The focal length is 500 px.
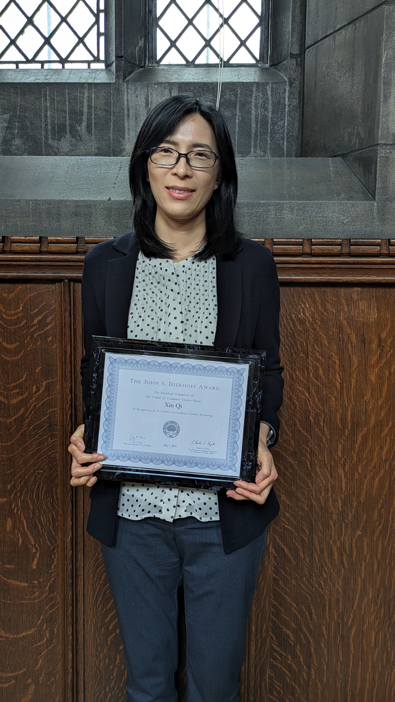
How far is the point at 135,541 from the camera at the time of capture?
3.70 ft

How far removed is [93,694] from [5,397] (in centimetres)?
101

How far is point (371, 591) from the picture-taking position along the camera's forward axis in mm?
1578

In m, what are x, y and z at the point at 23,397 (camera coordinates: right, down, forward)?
(-0.54, 0.14, 1.54)

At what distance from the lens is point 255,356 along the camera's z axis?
40.9 inches

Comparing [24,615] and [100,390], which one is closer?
[100,390]

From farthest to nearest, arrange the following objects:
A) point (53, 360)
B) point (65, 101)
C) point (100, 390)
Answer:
point (65, 101) → point (53, 360) → point (100, 390)

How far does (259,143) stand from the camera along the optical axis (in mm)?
1855

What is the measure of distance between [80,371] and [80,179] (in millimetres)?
730

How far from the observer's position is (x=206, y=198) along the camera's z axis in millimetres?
1107

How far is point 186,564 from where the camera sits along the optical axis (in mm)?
1149

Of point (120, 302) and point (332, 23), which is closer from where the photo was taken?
point (120, 302)

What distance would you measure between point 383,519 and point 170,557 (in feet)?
2.52

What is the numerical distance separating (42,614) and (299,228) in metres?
1.44

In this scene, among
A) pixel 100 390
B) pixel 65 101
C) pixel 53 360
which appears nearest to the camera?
pixel 100 390

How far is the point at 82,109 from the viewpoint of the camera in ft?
5.97

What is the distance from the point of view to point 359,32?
5.27 ft

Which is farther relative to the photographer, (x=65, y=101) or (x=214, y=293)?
(x=65, y=101)

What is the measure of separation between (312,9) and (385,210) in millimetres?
861

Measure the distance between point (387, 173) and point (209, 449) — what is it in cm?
103

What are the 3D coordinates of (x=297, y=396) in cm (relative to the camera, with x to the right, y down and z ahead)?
(31, 14, 155)

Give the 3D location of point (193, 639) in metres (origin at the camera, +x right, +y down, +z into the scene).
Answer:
(-0.01, 0.68, 1.19)

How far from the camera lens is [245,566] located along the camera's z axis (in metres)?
1.14
